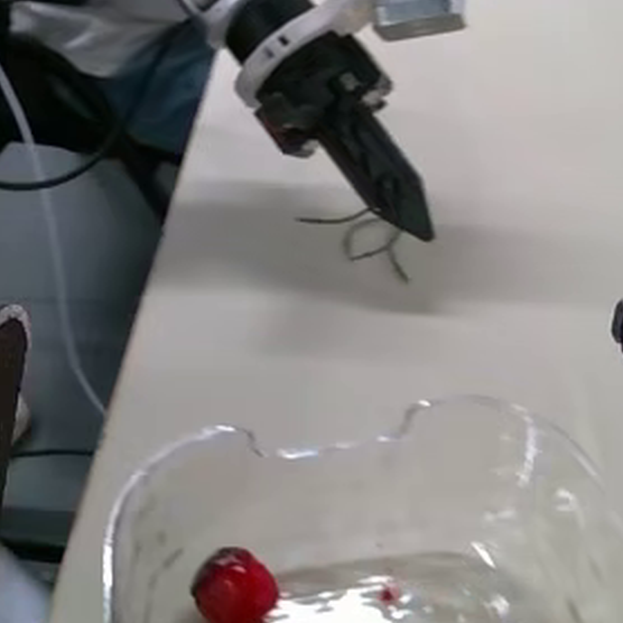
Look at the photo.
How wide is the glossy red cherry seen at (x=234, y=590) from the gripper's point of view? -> 1 inch wide.
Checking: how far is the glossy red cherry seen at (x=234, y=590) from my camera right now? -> 11 inches or so.
